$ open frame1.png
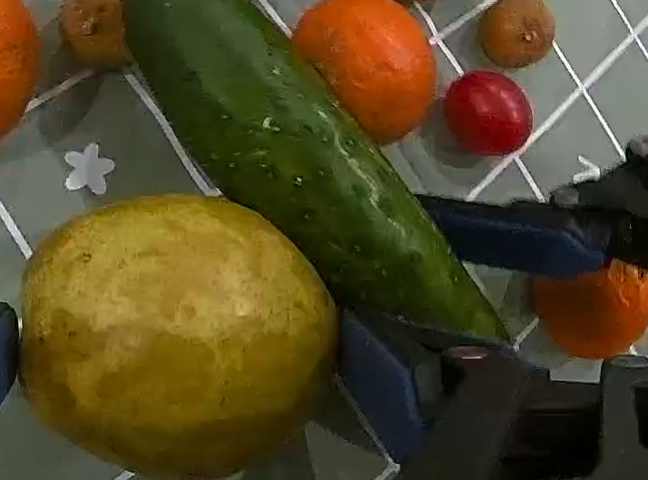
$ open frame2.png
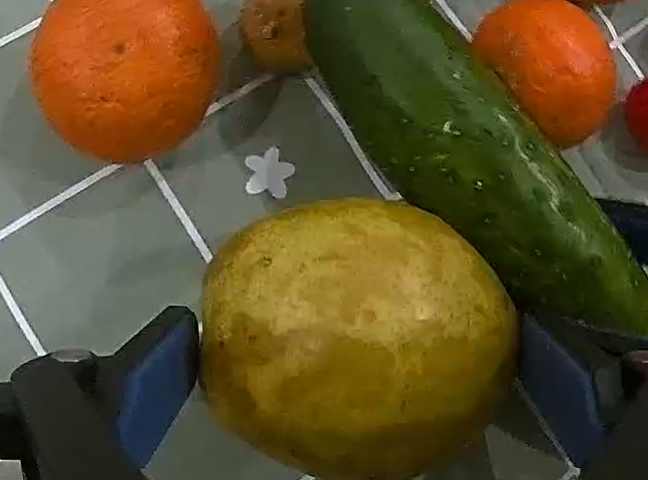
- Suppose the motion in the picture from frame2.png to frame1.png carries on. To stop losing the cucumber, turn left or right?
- Left
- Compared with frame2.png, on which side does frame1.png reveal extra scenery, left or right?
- Right
